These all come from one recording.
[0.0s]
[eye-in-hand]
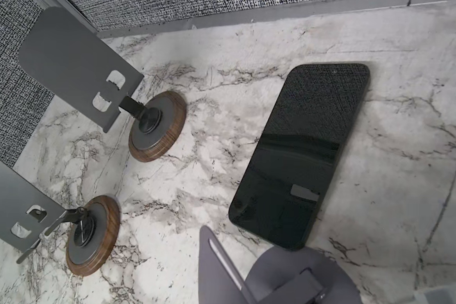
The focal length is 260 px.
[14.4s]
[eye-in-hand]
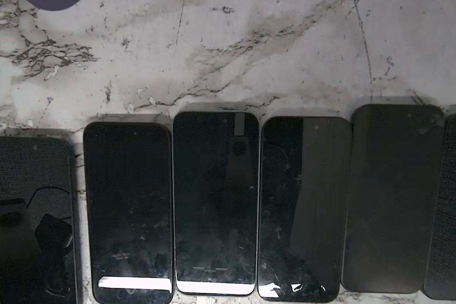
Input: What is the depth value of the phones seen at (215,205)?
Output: Somewhere near 8.5 inches.
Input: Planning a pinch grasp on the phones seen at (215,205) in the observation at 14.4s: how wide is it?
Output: 2.7 inches
